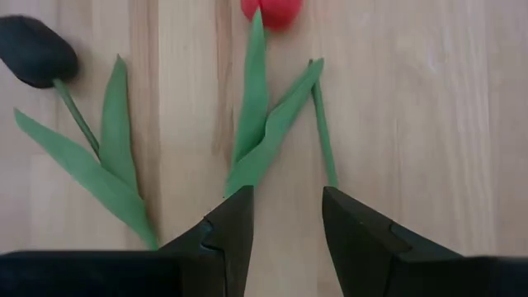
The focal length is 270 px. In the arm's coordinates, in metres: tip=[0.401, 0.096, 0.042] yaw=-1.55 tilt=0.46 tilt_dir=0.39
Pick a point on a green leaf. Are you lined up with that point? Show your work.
Green leaf: at (118, 197)
Where the gripper would land: (298, 187)
Offset right in the picture ≈ -0.104 m
Offset up in the picture ≈ -0.006 m
Picture right, in the arm's axes = (cos(yaw), sin(yaw)) = (cos(-1.55), sin(-1.55)) = (0.021, -1.000)
Picture up, in the arm's axes = (-sin(yaw), cos(yaw)) = (1.000, 0.021)
Move = offset right * picture right + offset up * picture up = -0.104 * (0.021, -1.000) + (-0.006) * (1.000, 0.021) = (-0.008, 0.104) m
Target = tip + move = (0.401, 0.096) + (-0.008, 0.104) = (0.393, 0.200) m
Length of the move = sqrt((-0.008)^2 + 0.104^2) = 0.104 m
Lined up (within 0.02 m)? 0.104 >= 0.02, so no
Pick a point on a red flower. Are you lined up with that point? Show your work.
Red flower: at (279, 11)
Where the gripper would land: (298, 187)
Offset right in the picture ≈ -0.008 m
Offset up in the picture ≈ 0.091 m
Picture right, in the arm's axes = (cos(yaw), sin(yaw)) = (cos(-1.55), sin(-1.55)) = (0.021, -1.000)
Picture up, in the arm's axes = (-sin(yaw), cos(yaw)) = (1.000, 0.021)
Move = offset right * picture right + offset up * picture up = -0.008 * (0.021, -1.000) + 0.091 * (1.000, 0.021) = (0.091, 0.010) m
Target = tip + move = (0.401, 0.096) + (0.091, 0.010) = (0.492, 0.106) m
Length of the move = sqrt(0.091^2 + 0.010^2) = 0.092 m
Lined up (within 0.02 m)? 0.092 >= 0.02, so no
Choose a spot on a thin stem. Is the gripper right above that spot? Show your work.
Thin stem: at (316, 89)
Where the gripper would land: (298, 187)
Offset right in the picture ≈ 0.010 m
Offset up in the picture ≈ 0.057 m
Picture right, in the arm's axes = (cos(yaw), sin(yaw)) = (cos(-1.55), sin(-1.55)) = (0.021, -1.000)
Picture up, in the arm's axes = (-sin(yaw), cos(yaw)) = (1.000, 0.021)
Move = offset right * picture right + offset up * picture up = 0.010 * (0.021, -1.000) + 0.057 * (1.000, 0.021) = (0.057, -0.009) m
Target = tip + move = (0.401, 0.096) + (0.057, -0.009) = (0.458, 0.087) m
Length of the move = sqrt(0.057^2 + (-0.009)^2) = 0.058 m
Lined up (within 0.02 m)? 0.058 >= 0.02, so no
